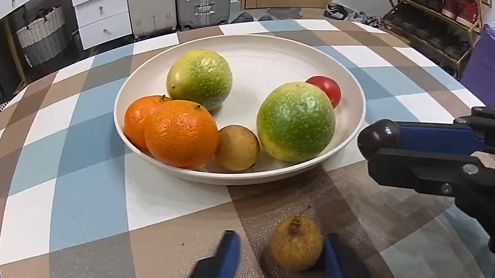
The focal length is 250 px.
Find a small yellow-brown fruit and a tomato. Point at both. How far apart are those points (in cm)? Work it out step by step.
Small yellow-brown fruit: pixel (296, 241), depth ≈ 11.0 cm
Tomato: pixel (330, 86), depth ≈ 18.3 cm
Offset in the image plane ≈ 10.1 cm
Depth offset = 18.3 − 11.0 = 7.3 cm
Total distance = √(offset in the image plane² + depth offset²) = √(10.1² + 7.3²) = 12.5 cm
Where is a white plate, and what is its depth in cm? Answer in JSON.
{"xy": [263, 62], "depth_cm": 24.7}
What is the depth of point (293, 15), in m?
1.754
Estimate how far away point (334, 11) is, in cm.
181.5
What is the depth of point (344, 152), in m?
0.182
